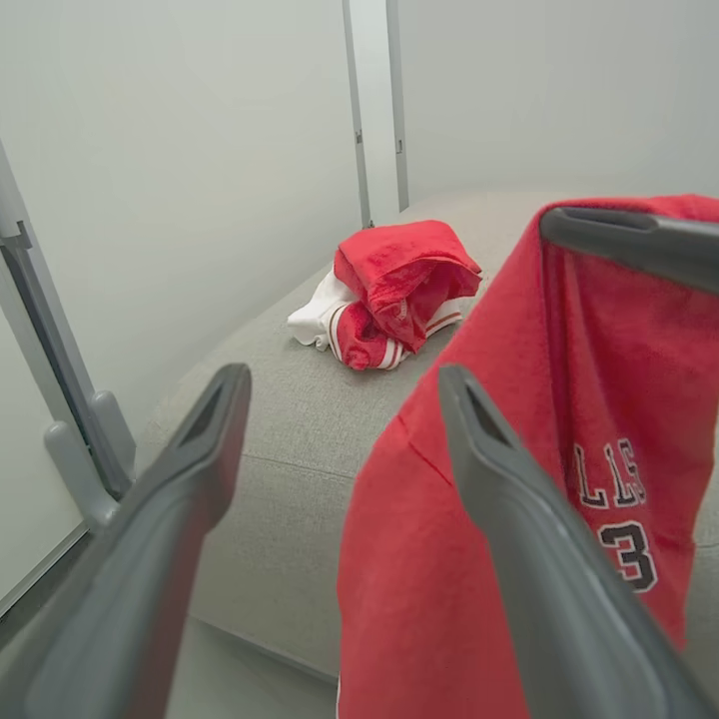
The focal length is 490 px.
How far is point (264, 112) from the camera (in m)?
1.023
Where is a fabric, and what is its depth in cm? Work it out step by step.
Location: (405, 268)
Edge pixels: (366, 306), (459, 239)
Span in pixels = sqrt((459 - 366)^2 + (306 - 239)^2) = 115 px
Actual span: about 9.5 cm
Depth = focal length * actual span / span in pixels = 490 * 9.5 / 115 = 40.5 cm
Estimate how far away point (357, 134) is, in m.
1.404
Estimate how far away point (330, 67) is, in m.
1.257
